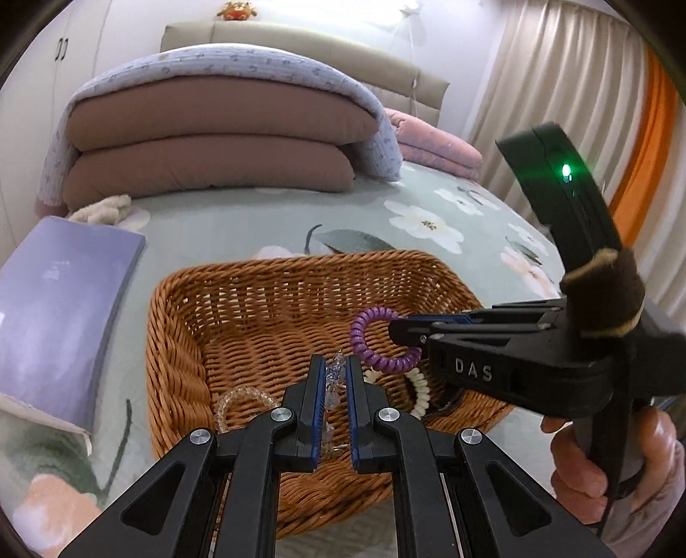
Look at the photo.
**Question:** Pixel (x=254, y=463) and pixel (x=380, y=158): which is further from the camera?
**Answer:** pixel (x=380, y=158)

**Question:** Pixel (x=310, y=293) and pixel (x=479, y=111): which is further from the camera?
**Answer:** pixel (x=479, y=111)

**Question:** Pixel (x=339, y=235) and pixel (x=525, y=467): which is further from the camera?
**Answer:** pixel (x=339, y=235)

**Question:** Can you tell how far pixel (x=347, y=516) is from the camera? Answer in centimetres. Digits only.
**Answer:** 9.6

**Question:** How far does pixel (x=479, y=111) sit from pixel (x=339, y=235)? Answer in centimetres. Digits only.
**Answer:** 226.6

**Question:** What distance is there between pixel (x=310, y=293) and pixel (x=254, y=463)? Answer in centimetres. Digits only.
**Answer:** 18.8

